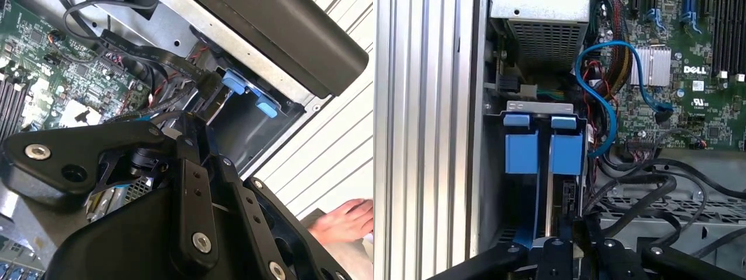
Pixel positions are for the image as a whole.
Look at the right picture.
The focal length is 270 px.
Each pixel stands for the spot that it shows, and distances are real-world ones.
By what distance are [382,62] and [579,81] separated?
25.4cm

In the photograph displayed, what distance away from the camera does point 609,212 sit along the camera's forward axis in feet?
0.870

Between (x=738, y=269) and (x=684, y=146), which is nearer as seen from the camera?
(x=738, y=269)

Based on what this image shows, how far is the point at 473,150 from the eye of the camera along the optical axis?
166 millimetres

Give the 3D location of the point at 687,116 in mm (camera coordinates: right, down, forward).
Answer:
(152, -28, 327)

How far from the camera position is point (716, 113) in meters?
0.329

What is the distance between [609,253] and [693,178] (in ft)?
0.930

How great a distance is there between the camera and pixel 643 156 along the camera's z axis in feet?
1.056

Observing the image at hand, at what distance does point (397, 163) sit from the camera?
0.320 m

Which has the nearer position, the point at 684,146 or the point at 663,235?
the point at 663,235

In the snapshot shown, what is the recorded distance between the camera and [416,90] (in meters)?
0.322

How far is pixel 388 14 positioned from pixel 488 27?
23.2cm

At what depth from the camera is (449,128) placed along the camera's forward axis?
325 mm

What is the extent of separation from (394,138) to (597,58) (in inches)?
10.08

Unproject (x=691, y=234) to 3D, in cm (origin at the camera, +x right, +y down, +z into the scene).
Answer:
(12.0, 8.6, 24.7)

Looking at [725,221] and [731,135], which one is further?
[731,135]

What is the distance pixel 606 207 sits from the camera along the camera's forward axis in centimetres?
28.0

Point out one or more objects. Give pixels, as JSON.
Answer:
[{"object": "blue cable", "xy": [606, 104]}]
